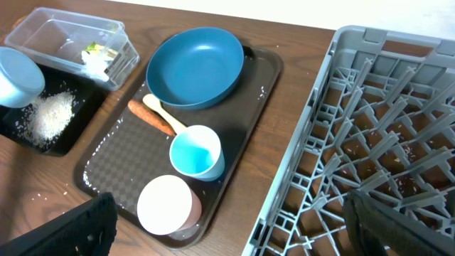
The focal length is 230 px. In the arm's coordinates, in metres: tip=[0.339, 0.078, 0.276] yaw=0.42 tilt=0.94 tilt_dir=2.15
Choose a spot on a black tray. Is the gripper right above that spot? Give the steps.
Black tray: pixel (119, 166)
Where the gripper would land: (262, 238)
Gap right in the picture ≈ -0.273 m
Gap up in the picture ≈ 0.130 m
Picture right, in the arm's axes = (cos(yaw), sin(yaw)) = (cos(0.42), sin(0.42)) = (0.913, 0.408)
Picture up, in the arm's axes = (-sin(yaw), cos(yaw)) = (-0.408, 0.913)
Move = gap right × picture right + gap up × picture up = -0.273 × (0.913, 0.408) + 0.130 × (-0.408, 0.913) = (-0.302, 0.007) m
New position = tip + move = (0.339, 0.078) + (-0.302, 0.007) = (0.037, 0.085) m
Distance to move = √((-0.302)² + 0.007²) = 0.302 m
Lined up (within 0.02 m)? 0.302 ≥ 0.02, so no
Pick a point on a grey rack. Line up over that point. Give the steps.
Grey rack: pixel (373, 136)
Where the gripper would land: (262, 238)
Gap right in the picture ≈ 0.180 m
Gap up in the picture ≈ 0.150 m
Picture right, in the arm's axes = (cos(yaw), sin(yaw)) = (cos(0.42), sin(0.42)) = (0.913, 0.408)
Picture up, in the arm's axes = (-sin(yaw), cos(yaw)) = (-0.408, 0.913)
Move = gap right × picture right + gap up × picture up = 0.180 × (0.913, 0.408) + 0.150 × (-0.408, 0.913) = (0.103, 0.210) m
New position = tip + move = (0.339, 0.078) + (0.103, 0.210) = (0.442, 0.288) m
Distance to move = √(0.103² + 0.210²) = 0.234 m
Lined up to begin with (within 0.02 m)? 0.234 ≥ 0.02, so no
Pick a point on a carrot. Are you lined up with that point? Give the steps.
Carrot: pixel (139, 109)
Where the gripper would land: (262, 238)
Gap right in the picture ≈ -0.232 m
Gap up in the picture ≈ 0.235 m
Picture right, in the arm's axes = (cos(yaw), sin(yaw)) = (cos(0.42), sin(0.42)) = (0.913, 0.408)
Picture up, in the arm's axes = (-sin(yaw), cos(yaw)) = (-0.408, 0.913)
Move = gap right × picture right + gap up × picture up = -0.232 × (0.913, 0.408) + 0.235 × (-0.408, 0.913) = (-0.308, 0.120) m
New position = tip + move = (0.339, 0.078) + (-0.308, 0.120) = (0.031, 0.198) m
Distance to move = √((-0.308)² + 0.120²) = 0.331 m
Lined up (within 0.02 m)? 0.331 ≥ 0.02, so no
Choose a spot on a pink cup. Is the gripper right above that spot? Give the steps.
Pink cup: pixel (169, 209)
Where the gripper would land: (262, 238)
Gap right in the picture ≈ -0.119 m
Gap up in the picture ≈ 0.035 m
Picture right, in the arm's axes = (cos(yaw), sin(yaw)) = (cos(0.42), sin(0.42)) = (0.913, 0.408)
Picture up, in the arm's axes = (-sin(yaw), cos(yaw)) = (-0.408, 0.913)
Move = gap right × picture right + gap up × picture up = -0.119 × (0.913, 0.408) + 0.035 × (-0.408, 0.913) = (-0.123, -0.017) m
New position = tip + move = (0.339, 0.078) + (-0.123, -0.017) = (0.216, 0.061) m
Distance to move = √((-0.123)² + (-0.017)²) = 0.124 m
Lined up (within 0.02 m)? 0.124 ≥ 0.02, so no
